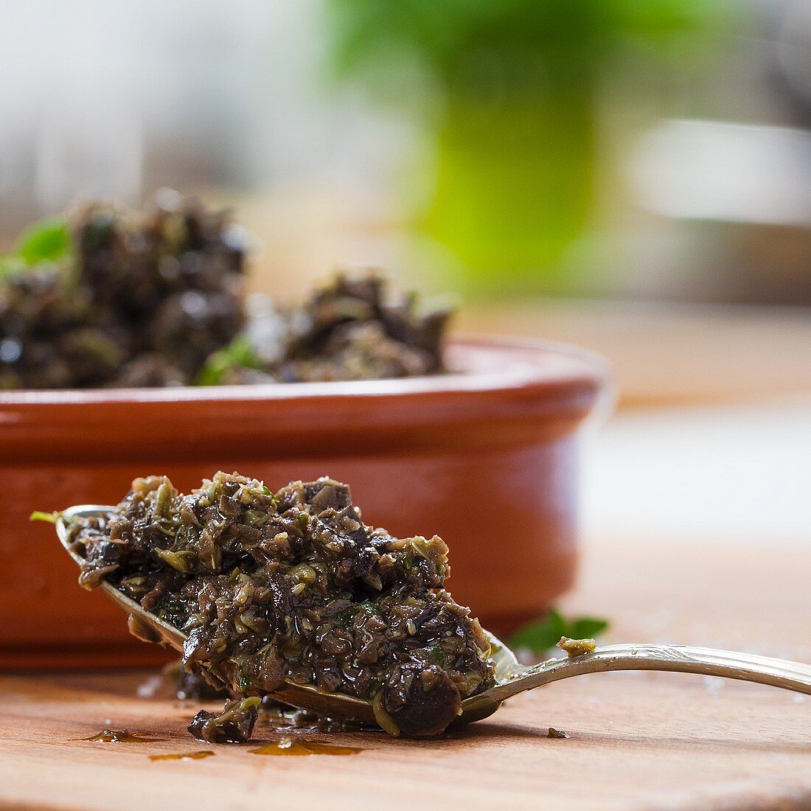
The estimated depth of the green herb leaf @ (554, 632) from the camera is 0.282 meters.
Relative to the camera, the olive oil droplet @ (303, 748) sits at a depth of 0.217 meters.
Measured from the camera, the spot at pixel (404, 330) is 0.330 meters away.
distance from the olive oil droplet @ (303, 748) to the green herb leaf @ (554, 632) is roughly 0.074 meters
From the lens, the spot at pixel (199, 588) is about 0.231 meters away.
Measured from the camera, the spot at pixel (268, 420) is 0.265 meters away.
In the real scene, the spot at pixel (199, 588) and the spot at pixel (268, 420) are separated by 0.040 meters, point to point.
